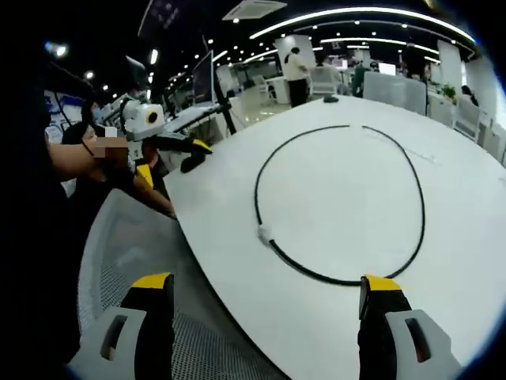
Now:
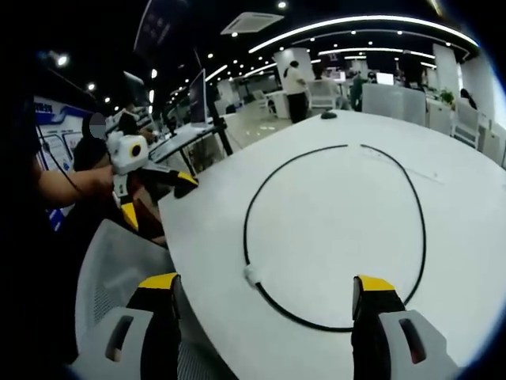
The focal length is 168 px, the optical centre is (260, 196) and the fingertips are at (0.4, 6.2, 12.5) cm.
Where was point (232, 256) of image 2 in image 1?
[244, 221]
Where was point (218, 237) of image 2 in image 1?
[229, 204]
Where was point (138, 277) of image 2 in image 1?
[143, 256]
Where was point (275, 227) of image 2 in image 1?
[284, 192]
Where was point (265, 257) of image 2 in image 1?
[276, 218]
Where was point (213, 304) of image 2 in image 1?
[226, 265]
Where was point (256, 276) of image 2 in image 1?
[270, 234]
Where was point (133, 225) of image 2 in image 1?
[148, 184]
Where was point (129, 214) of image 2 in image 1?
[144, 174]
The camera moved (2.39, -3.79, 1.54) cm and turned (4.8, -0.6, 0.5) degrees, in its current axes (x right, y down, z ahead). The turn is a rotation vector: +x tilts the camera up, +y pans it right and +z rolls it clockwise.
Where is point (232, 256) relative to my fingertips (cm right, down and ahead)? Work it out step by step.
Match in image 1: (244, 221)
Lens distortion: too large to triangulate
Estimated depth ≈ 28.5 cm
Right of the camera ≈ -5.0 cm
Down from the camera ≈ 10.8 cm
From the fingertips = (right, down, depth) − fingertips = (-5.0, 10.8, 28.5) − (0.4, 6.2, 12.5) = (-5.4, 4.6, 16.0) cm
Between the fingers? no
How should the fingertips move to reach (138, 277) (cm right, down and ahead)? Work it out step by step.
Match in image 1: (143, 256)
Lens distortion: too large to triangulate
Estimated depth ≈ 22.4 cm
Right of the camera ≈ -22.7 cm
Down from the camera ≈ 15.1 cm
From the fingertips = (right, down, depth) − fingertips = (-22.7, 15.1, 22.4) − (0.4, 6.2, 12.5) = (-23.1, 8.9, 9.9) cm
Between the fingers? no
